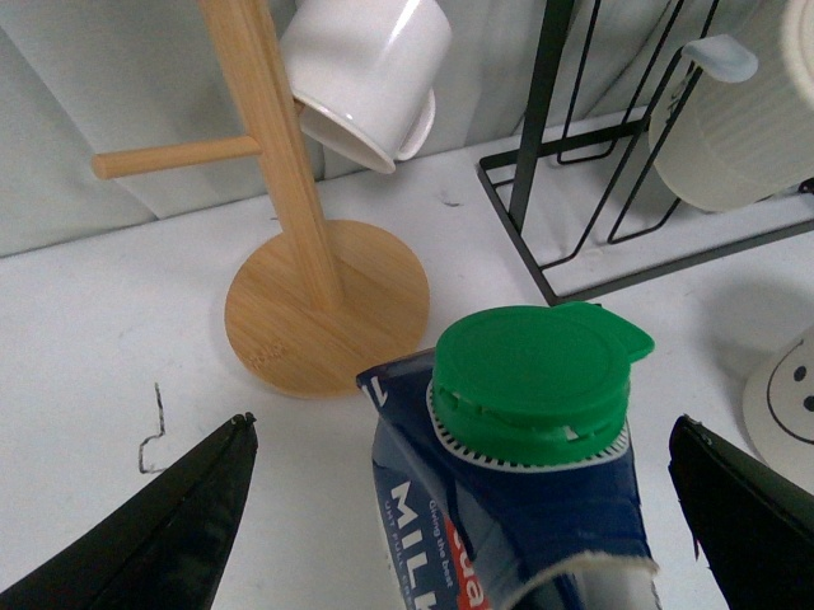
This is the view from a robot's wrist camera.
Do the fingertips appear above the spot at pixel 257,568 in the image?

Yep

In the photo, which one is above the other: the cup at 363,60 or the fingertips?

The cup at 363,60

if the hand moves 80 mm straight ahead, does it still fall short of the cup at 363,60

Yep

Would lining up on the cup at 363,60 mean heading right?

Nope

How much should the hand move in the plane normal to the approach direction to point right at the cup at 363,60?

Left: 26 mm, up: 56 mm

